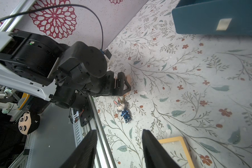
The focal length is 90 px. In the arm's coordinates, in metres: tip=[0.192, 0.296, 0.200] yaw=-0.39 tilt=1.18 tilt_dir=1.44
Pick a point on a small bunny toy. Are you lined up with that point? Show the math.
Small bunny toy: at (123, 110)
Going straight down, the gripper lands at: (162, 148)
Gap right in the picture ≈ -0.092 m
Gap up in the picture ≈ 0.098 m
Picture right, in the arm's axes = (cos(yaw), sin(yaw)) = (cos(-0.39), sin(-0.39)) = (0.925, -0.380)
Picture up, in the arm's axes = (-sin(yaw), cos(yaw)) = (0.380, 0.925)
Move = gap right × picture right + gap up × picture up = -0.092 × (0.925, -0.380) + 0.098 × (0.380, 0.925) = (-0.048, 0.126) m
New position = tip + move = (0.192, 0.296) + (-0.048, 0.126) = (0.144, 0.422) m
Distance to move = √((-0.048)² + 0.126²) = 0.135 m
Lined up (within 0.02 m)? 0.135 ≥ 0.02, so no
